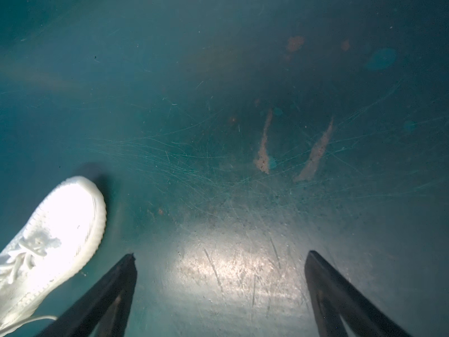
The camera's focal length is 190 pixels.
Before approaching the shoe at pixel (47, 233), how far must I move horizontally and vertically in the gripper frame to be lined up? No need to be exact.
left 208 millimetres, down 100 millimetres

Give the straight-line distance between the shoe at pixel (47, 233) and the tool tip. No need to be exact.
255 millimetres

